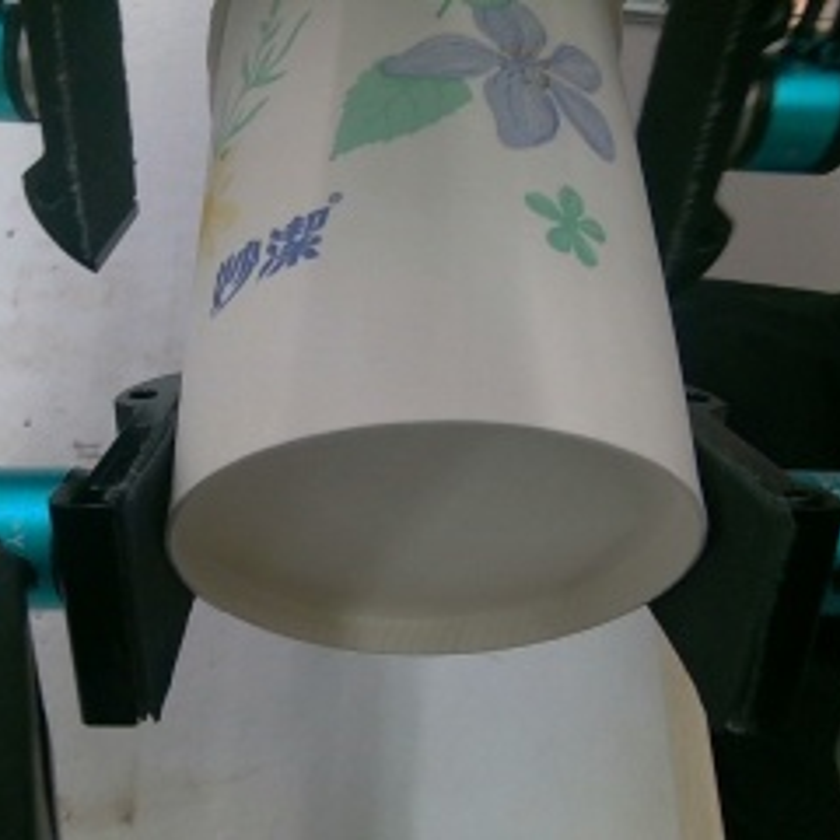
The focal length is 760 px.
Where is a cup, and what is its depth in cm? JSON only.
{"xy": [425, 348], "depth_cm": 6.2}
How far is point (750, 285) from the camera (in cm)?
43.6
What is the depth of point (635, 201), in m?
0.078
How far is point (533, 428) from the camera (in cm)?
6.1
